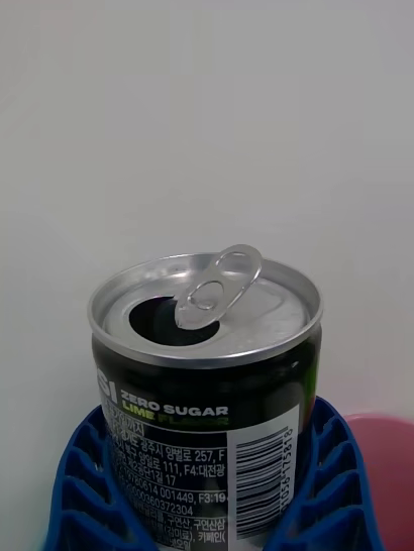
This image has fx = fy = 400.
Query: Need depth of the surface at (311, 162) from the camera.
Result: 230 mm
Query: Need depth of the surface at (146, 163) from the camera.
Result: 197 mm
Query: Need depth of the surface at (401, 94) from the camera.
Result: 236 mm
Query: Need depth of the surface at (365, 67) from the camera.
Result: 221 mm
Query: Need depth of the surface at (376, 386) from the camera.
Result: 323 mm
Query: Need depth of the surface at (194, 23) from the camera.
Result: 183 mm
